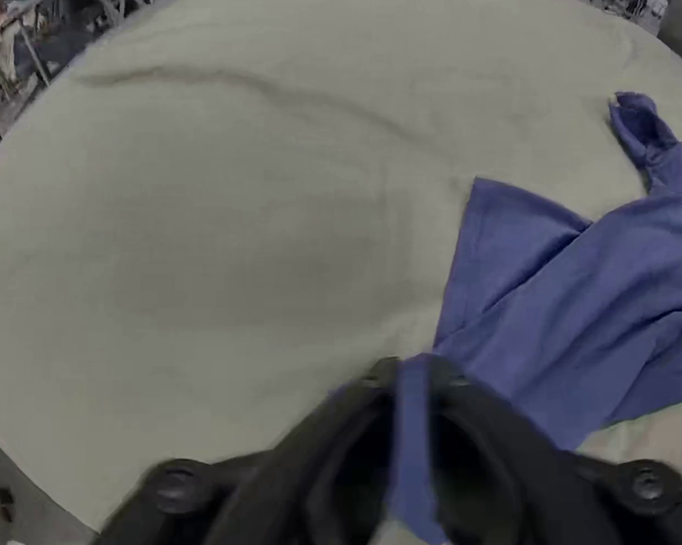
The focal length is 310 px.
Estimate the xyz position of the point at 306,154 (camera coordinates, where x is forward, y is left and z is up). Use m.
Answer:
(0.280, 0.035, 0.108)

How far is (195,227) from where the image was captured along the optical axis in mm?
254

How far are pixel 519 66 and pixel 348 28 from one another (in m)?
0.29

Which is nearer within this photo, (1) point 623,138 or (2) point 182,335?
(2) point 182,335

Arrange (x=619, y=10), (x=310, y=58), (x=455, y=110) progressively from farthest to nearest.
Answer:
(x=619, y=10)
(x=310, y=58)
(x=455, y=110)

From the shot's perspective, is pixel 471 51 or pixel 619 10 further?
pixel 619 10

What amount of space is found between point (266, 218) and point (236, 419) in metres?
0.15

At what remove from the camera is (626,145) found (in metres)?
0.26

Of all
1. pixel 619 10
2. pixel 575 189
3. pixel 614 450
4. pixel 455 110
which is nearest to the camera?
pixel 614 450

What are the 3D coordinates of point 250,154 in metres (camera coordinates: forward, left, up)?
(0.286, 0.091, 0.110)

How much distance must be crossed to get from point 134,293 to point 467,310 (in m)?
0.26

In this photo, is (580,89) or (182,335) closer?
(182,335)

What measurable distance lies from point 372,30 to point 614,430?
592 mm

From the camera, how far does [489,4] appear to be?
0.49 metres

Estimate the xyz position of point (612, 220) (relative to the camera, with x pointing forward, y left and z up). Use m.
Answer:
(0.204, -0.237, 0.038)

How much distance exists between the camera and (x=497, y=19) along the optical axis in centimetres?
43.9

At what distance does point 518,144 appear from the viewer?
273 mm

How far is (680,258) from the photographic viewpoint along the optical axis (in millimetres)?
173

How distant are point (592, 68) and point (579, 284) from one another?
49.4cm

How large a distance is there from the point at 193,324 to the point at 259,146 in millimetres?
178

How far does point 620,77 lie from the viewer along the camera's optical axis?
34.7 cm

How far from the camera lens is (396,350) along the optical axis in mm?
202

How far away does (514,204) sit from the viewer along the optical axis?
0.24 m
